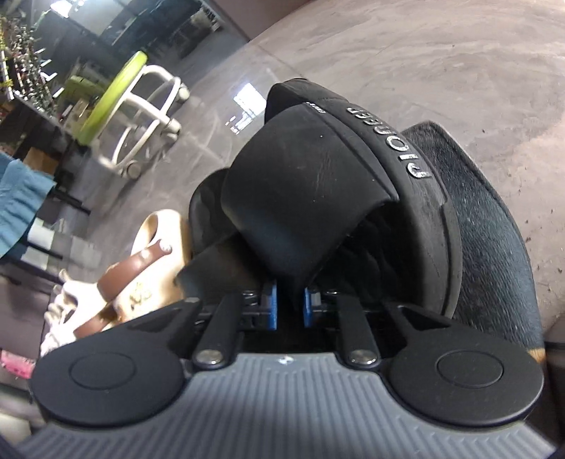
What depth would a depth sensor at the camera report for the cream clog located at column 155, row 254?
27.5 centimeters.
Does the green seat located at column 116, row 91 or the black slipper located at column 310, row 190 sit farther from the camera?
The green seat.
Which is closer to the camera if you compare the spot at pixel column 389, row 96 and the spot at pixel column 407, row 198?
The spot at pixel column 407, row 198.
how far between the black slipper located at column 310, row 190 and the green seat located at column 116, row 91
54.5 centimeters.
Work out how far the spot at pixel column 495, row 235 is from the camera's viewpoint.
13.8 centimeters.
